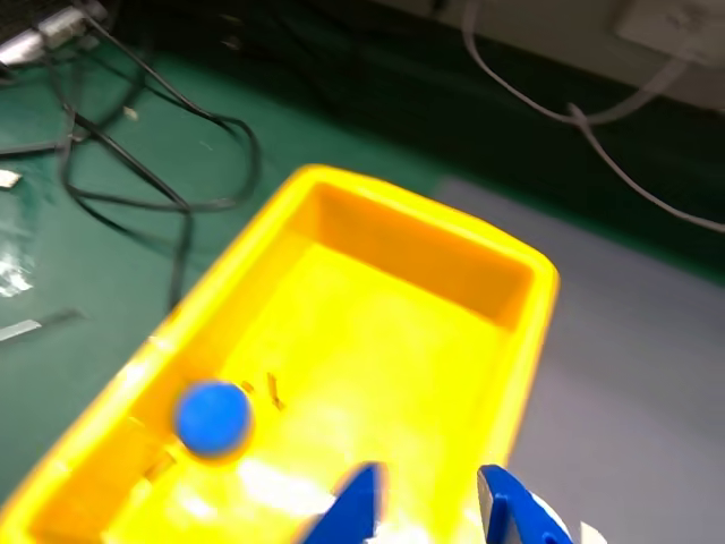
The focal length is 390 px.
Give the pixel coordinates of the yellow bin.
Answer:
(414,244)

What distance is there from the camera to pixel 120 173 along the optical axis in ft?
0.970

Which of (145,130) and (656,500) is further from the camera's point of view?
(145,130)

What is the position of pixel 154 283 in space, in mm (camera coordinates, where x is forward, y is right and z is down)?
(247, -129, 4)

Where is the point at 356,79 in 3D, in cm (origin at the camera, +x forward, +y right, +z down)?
(38.6, -0.4, -19.3)

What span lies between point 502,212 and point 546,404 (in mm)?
142

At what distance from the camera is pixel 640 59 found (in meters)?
0.362

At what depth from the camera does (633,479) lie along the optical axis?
8.07 inches

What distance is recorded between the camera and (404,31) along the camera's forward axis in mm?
447

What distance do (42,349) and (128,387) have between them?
0.099m

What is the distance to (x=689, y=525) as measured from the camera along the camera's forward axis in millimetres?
193

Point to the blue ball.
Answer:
(214, 417)

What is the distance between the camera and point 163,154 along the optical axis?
308mm

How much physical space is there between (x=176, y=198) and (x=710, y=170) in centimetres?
44.0

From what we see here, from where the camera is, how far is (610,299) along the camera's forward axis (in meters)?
0.263

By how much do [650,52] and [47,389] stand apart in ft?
1.729

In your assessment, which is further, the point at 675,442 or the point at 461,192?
the point at 461,192

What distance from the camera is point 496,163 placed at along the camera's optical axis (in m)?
0.329
